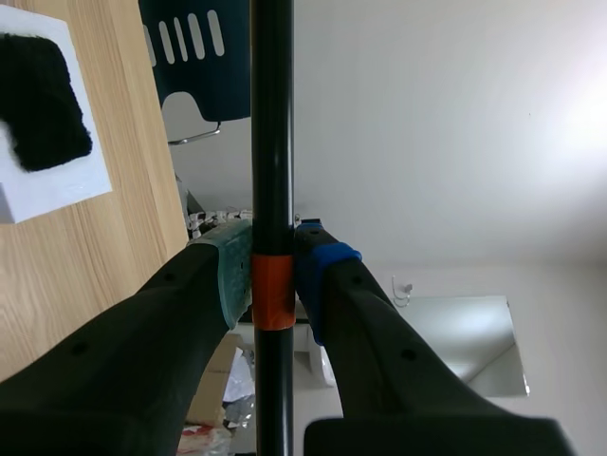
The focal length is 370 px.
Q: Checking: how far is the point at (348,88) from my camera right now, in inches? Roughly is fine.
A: 55 in.
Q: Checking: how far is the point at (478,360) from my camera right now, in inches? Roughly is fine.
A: 90 in.
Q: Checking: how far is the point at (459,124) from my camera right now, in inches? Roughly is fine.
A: 59 in.
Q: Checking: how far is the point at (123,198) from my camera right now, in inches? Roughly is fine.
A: 20 in.
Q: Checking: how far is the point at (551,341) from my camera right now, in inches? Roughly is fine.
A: 87 in.
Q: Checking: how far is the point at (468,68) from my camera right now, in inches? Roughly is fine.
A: 51 in.
